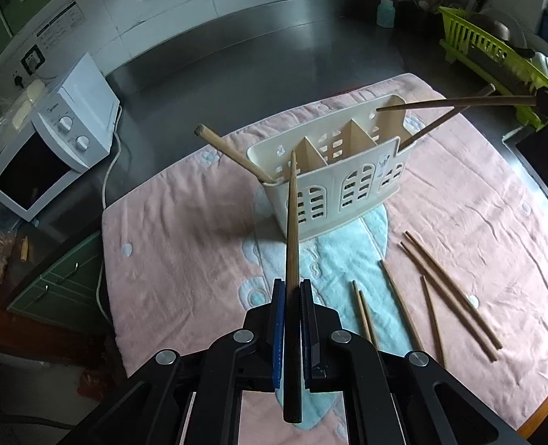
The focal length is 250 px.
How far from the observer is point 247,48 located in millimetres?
688

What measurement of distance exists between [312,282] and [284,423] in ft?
0.64

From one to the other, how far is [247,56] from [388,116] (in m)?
0.58

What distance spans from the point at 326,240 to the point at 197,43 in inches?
31.84

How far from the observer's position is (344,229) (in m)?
0.34

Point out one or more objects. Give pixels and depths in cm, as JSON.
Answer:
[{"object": "utensil caddy", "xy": [332, 172], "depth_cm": 23.0}]

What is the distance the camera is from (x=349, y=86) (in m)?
0.50

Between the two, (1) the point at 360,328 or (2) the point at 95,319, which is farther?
(2) the point at 95,319

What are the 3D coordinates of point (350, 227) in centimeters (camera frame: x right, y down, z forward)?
(10.7, 0.7, 34.0)

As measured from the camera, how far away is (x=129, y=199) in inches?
17.67

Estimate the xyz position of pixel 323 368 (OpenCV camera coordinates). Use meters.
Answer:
(0.013, 0.041, 0.062)

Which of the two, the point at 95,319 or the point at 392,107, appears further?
the point at 95,319

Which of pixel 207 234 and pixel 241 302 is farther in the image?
pixel 207 234

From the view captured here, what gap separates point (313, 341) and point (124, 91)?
0.98m

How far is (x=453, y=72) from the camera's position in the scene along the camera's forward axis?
1.637 feet

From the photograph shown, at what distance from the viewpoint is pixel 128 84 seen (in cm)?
68.8

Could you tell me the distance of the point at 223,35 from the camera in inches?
27.36

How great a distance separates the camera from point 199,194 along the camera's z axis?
1.361 feet
